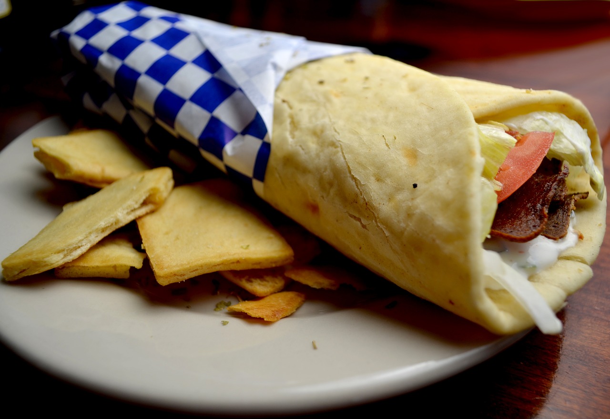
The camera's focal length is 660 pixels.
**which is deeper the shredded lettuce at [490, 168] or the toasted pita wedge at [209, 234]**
The toasted pita wedge is the farther one.

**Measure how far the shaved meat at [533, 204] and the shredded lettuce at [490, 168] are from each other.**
Approximately 2 cm.

